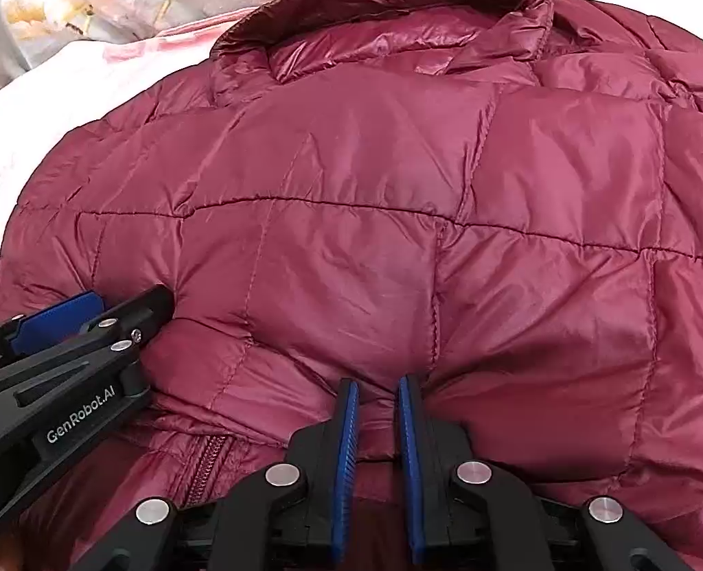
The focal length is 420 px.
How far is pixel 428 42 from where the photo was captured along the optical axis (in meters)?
0.243

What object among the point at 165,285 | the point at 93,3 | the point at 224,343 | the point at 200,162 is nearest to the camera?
the point at 224,343

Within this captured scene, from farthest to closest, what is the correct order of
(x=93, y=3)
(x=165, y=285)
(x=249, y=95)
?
(x=93, y=3) → (x=249, y=95) → (x=165, y=285)

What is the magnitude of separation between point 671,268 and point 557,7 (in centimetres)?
20.2

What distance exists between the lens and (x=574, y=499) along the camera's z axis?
0.081 meters

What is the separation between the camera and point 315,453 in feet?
0.279

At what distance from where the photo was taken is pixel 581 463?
0.083 meters

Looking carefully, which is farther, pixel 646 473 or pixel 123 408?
pixel 123 408

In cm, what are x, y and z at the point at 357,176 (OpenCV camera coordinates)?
(0.2, -3.7, 14.4)

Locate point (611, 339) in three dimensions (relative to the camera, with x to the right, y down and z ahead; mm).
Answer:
(68, 14, 96)

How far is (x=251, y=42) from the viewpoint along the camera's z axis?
0.284m

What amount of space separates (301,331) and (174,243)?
8.1 centimetres

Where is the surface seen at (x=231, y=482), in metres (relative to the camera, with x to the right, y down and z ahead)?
(-0.035, 0.056, 0.110)

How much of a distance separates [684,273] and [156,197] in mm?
217

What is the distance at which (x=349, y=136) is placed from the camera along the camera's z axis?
0.154m

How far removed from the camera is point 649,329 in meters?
0.094

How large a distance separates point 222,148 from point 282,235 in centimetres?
7.1

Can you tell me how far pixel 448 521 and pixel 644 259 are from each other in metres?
0.091

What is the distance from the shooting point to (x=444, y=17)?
247 mm

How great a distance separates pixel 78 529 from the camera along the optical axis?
106 millimetres

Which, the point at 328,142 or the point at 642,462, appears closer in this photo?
the point at 642,462

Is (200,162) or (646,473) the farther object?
(200,162)

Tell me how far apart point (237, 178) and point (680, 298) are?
162mm
